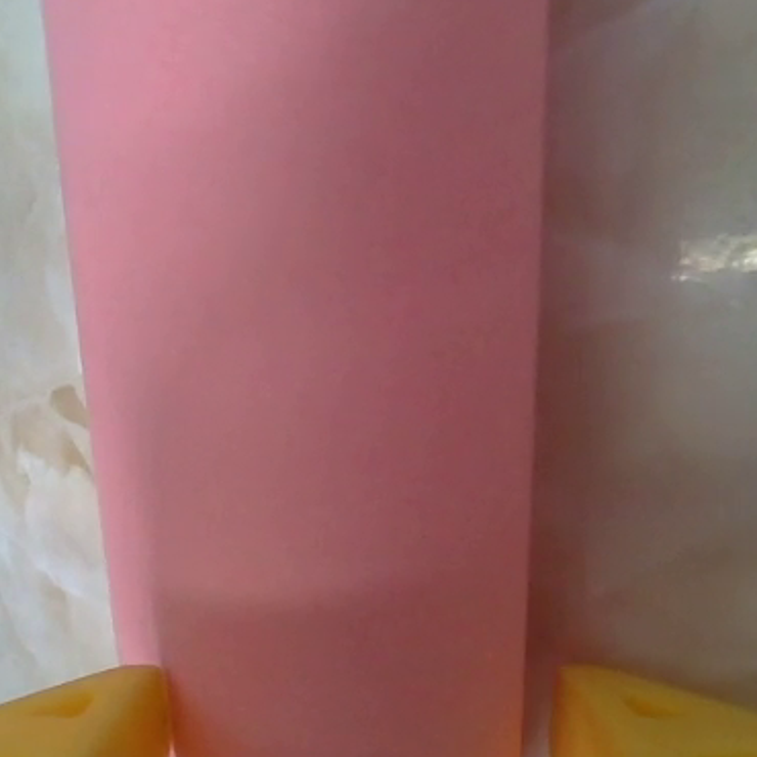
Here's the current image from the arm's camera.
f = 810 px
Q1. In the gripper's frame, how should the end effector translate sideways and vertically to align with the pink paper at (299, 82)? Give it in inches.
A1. 0.2 inches left and 2.6 inches up.

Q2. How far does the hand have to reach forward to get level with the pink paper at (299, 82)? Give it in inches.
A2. About 0.3 inches.

